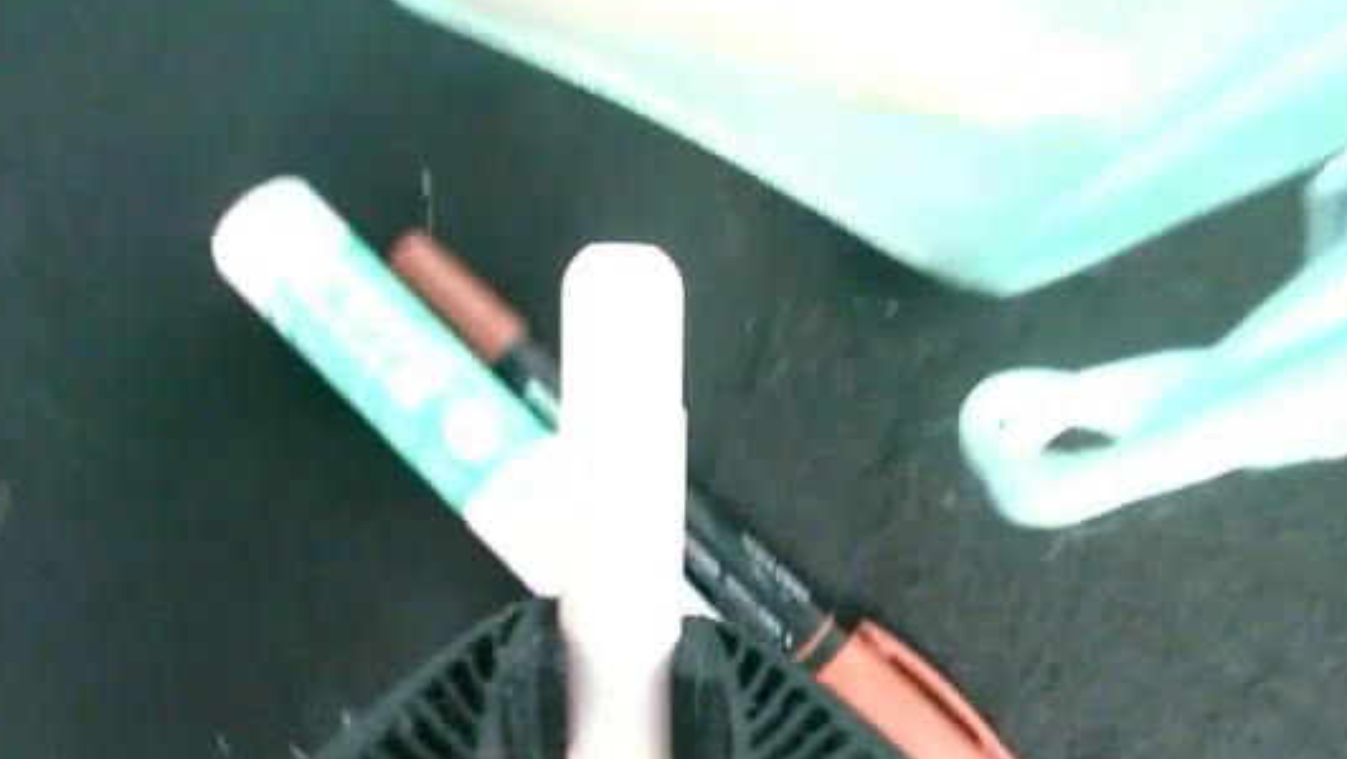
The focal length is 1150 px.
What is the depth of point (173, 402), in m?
0.22
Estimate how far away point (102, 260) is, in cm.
22.1
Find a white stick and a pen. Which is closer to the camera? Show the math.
White stick: at (620, 290), depth ≈ 12.5 cm
Pen: at (863, 663), depth ≈ 20.3 cm
Compare the depths: 12.5 < 20.3
Answer: white stick
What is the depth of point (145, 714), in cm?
20.7
